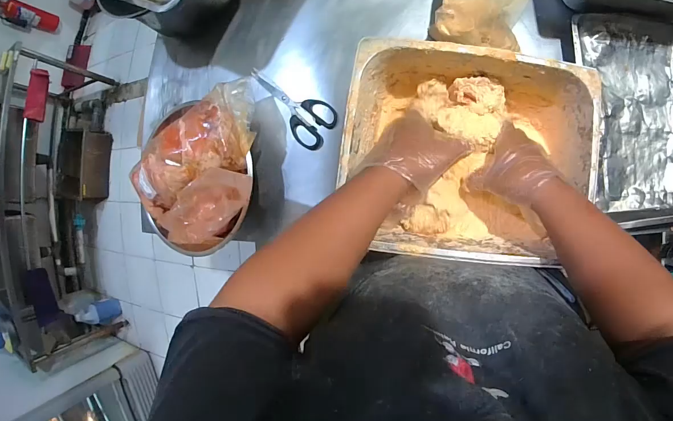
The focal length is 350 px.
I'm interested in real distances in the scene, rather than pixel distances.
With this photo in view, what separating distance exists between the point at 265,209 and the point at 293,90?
0.21m

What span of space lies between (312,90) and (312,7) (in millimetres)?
172

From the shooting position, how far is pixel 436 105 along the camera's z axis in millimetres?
455

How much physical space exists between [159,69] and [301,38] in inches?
13.72

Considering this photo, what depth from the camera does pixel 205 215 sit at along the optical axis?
1.767 feet

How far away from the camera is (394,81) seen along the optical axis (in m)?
0.49

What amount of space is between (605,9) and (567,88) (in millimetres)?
255

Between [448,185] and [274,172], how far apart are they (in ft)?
0.98

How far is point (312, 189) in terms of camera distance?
0.59 metres

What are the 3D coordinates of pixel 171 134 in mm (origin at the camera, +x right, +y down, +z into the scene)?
(-274, -111, 511)

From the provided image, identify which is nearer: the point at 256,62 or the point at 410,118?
the point at 410,118

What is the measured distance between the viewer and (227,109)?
51.6 centimetres

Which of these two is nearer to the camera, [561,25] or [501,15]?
[501,15]

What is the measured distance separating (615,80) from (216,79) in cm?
74.6

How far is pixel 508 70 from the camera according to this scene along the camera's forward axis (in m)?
0.39

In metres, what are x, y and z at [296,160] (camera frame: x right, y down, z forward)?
(-0.070, -0.082, 0.589)

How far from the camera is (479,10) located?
41.3cm

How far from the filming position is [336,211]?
1.163 feet

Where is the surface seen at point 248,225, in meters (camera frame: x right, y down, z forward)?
(-0.162, 0.029, 0.624)

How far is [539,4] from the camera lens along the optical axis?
18.42 inches
